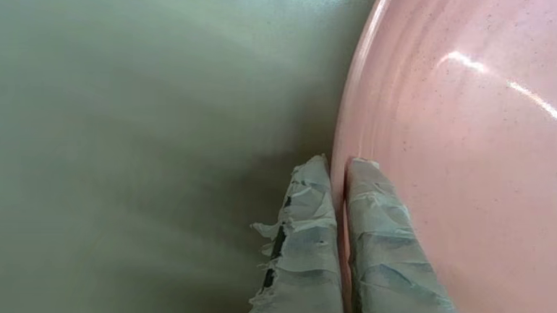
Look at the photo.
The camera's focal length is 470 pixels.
Which sits in front relative to the camera, the counter at (53,118) or the dish at (545,155)?
[a] the dish
[b] the counter
Answer: [b] the counter
By how much does the camera's distance to point (490,260) exceed its distance to point (52,190)?
Answer: 2.3 cm
Depth-wise, point (550,69) or point (105,24): which comes first?
[a] point (550,69)
[b] point (105,24)
Answer: [b] point (105,24)
